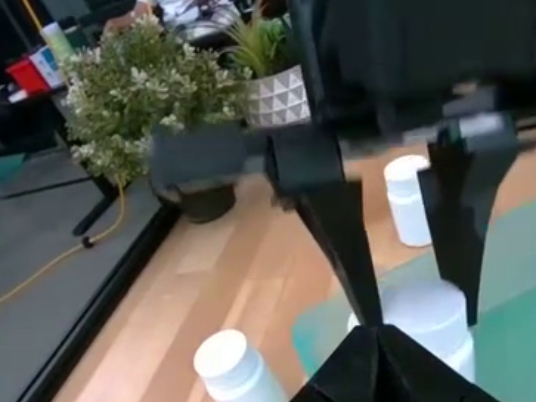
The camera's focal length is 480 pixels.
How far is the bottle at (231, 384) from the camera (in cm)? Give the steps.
Real size ~ 3.7 cm
Edges: (214, 398), (262, 359)
Size in pixels = sqrt((262 - 214)**2 + (398 - 359)**2) = 62 px
Distance = focal length * real size / size in pixels = 480 * 3.7 / 62 = 28.6 cm
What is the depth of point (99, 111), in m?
0.445
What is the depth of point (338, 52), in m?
0.159
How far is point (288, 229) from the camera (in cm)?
49.8
